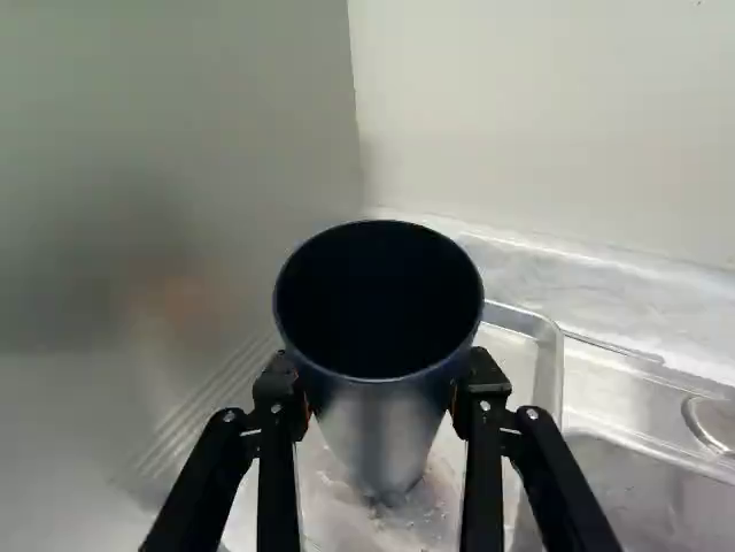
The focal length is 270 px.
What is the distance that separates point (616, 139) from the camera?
0.236m

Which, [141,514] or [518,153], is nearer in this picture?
[141,514]

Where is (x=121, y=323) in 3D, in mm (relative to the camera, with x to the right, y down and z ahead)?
(-125, 19, 132)

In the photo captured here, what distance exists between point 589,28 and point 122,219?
33.7 cm

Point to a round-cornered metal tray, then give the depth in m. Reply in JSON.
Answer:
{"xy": [556, 368], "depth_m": 0.260}

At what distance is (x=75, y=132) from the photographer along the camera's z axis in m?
0.101

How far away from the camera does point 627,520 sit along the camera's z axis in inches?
7.93

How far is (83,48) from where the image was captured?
0.315 ft

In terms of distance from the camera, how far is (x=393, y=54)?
274mm

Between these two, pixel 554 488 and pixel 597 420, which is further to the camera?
pixel 597 420

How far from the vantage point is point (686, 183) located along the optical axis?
0.755 feet

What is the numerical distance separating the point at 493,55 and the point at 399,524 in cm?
38.7

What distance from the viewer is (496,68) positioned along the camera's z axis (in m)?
0.245

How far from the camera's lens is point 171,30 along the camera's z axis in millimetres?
120

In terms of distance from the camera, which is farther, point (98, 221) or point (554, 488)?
point (98, 221)

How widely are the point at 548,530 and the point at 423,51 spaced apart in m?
0.353

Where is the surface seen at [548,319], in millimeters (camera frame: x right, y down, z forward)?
(188, 37, 301)

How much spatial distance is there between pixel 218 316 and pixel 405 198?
0.265 meters
